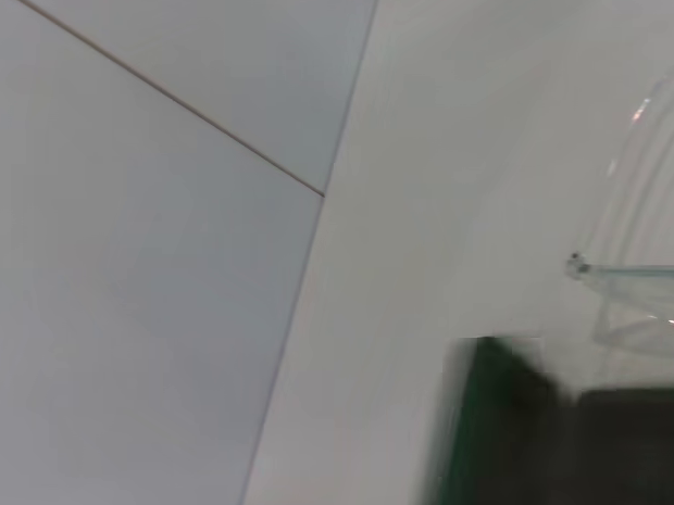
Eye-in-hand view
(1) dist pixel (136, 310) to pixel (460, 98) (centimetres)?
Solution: 26.5 cm.
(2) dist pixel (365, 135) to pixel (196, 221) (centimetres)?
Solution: 17.1 cm.
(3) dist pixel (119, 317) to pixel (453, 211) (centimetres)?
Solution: 21.9 cm.
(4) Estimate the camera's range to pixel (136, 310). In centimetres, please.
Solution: 41.8 cm.
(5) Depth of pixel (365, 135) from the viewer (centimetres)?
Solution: 55.4 cm.
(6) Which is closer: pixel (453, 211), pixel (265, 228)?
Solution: Pixel (453, 211).
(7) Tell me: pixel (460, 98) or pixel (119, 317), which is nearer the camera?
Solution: Pixel (119, 317).
